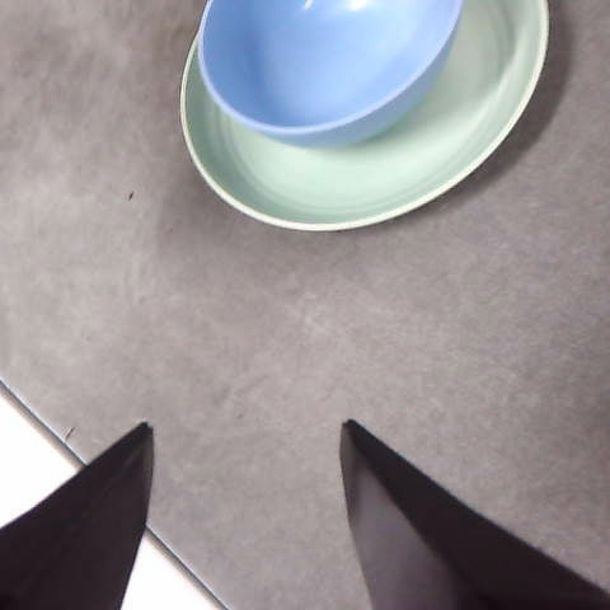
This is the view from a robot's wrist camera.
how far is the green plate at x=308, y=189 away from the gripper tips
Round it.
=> about 23 cm
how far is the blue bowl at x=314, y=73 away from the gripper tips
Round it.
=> about 27 cm
